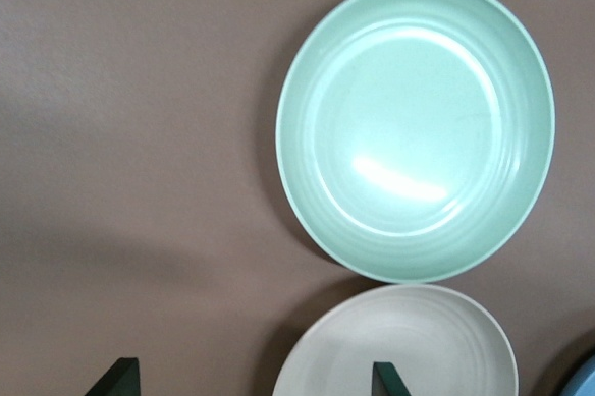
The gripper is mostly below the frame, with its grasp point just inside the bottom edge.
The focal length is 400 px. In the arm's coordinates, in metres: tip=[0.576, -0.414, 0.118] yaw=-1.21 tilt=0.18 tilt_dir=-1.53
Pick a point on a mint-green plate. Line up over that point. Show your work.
Mint-green plate: at (415, 125)
Going straight down, the gripper lands at: (238, 294)
Error right in the image ≈ 0.129 m
Error up in the image ≈ 0.117 m
Image right, in the arm's axes = (cos(yaw), sin(yaw)) = (cos(-1.21), sin(-1.21)) = (0.353, -0.936)
Image up, in the arm's axes = (-sin(yaw), cos(yaw)) = (0.936, 0.353)
Move = error right · image right + error up · image up = 0.129 · (0.353, -0.936) + 0.117 · (0.936, 0.353) = (0.155, -0.079) m
Goal = tip + move = (0.576, -0.414) + (0.155, -0.079) = (0.731, -0.493) m
Length of the move = √(0.155² + (-0.079)²) = 0.174 m
Lined up before the move (within 0.02 m)? 0.174 ≥ 0.02, so no
